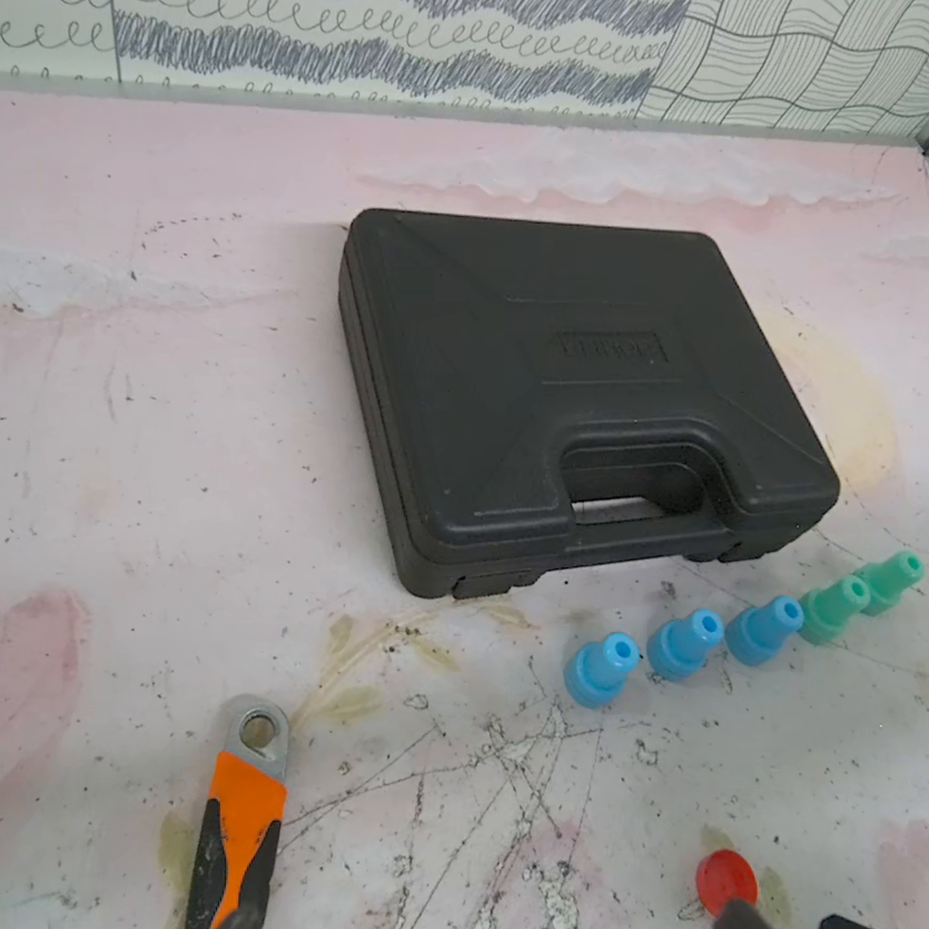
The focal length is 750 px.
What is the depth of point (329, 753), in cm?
31.0
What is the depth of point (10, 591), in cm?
30.3
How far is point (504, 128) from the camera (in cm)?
56.4
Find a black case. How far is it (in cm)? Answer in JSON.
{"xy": [583, 396], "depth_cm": 36.0}
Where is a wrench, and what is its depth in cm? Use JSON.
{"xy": [239, 801], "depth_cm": 27.8}
